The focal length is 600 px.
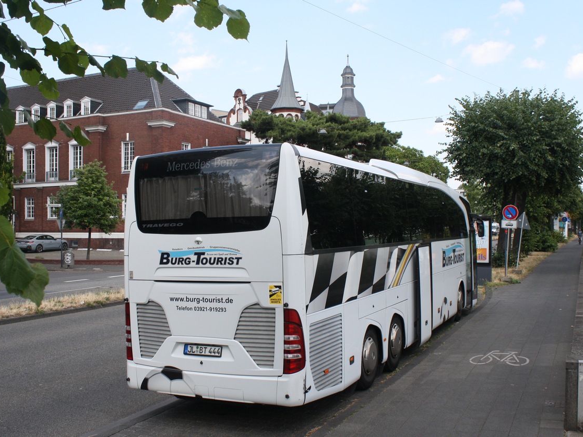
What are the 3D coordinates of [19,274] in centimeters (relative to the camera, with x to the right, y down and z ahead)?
(-94, 19, 203)

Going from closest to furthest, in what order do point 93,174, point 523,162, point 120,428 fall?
point 120,428 → point 523,162 → point 93,174

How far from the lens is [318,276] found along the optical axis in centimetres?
634

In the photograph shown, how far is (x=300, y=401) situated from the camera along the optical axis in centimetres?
589

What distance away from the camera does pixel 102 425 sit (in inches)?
251

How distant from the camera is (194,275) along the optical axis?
624 centimetres

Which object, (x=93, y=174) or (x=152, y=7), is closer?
(x=152, y=7)

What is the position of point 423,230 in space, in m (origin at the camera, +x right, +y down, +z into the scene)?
(2.31, 0.21, 10.50)

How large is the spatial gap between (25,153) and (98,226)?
2420 cm

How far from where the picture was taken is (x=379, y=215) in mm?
8385

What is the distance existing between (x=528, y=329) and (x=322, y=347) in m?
7.58

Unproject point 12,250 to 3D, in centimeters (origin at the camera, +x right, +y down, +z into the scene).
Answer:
(-97, 11, 204)

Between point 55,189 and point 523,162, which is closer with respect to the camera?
point 523,162

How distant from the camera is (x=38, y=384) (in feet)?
26.5

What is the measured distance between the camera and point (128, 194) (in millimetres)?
7076

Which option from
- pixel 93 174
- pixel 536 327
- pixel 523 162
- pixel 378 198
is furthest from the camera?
pixel 93 174

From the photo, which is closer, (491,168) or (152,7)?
(152,7)

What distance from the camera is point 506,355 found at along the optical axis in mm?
9680

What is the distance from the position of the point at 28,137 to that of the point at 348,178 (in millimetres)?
55753

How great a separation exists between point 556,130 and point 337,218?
25406 mm

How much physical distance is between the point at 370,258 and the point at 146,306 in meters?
3.00

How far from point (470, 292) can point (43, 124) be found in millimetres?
13504

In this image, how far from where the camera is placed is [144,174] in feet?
22.4
